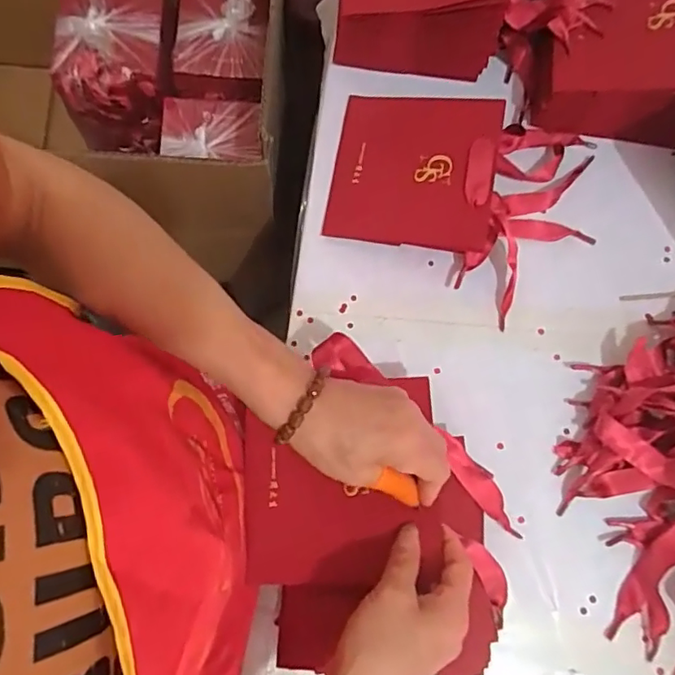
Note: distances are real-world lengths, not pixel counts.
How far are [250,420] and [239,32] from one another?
22.62 inches

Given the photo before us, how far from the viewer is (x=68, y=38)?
714mm

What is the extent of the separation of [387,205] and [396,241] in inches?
1.26

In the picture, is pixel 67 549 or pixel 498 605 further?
pixel 498 605

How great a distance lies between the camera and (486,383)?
463 millimetres

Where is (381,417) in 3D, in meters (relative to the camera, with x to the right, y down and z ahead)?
(0.025, 0.046, 0.321)

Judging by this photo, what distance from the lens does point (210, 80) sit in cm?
75.2

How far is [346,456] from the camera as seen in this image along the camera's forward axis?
1.053 ft

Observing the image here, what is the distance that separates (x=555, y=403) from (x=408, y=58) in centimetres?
33.8

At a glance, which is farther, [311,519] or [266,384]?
[311,519]

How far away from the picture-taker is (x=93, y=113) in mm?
762

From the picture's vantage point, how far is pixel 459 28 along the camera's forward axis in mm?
473

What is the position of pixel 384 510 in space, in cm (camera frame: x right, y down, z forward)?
(3.2, 12.0, 38.4)

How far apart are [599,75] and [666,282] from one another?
0.612 ft

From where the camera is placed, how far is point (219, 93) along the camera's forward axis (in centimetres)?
76.0

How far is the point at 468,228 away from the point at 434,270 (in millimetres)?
46

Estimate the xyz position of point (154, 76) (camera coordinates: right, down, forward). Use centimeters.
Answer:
(-24.6, -34.9, 74.0)

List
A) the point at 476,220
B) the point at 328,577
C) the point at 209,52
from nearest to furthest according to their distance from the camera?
the point at 328,577, the point at 476,220, the point at 209,52

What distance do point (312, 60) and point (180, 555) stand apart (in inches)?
24.57

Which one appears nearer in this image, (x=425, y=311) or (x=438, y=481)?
(x=438, y=481)

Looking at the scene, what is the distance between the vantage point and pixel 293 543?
0.384 m

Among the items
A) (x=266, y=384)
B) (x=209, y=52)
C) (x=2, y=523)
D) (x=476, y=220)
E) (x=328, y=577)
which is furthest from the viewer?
(x=209, y=52)

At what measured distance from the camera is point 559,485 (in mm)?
436
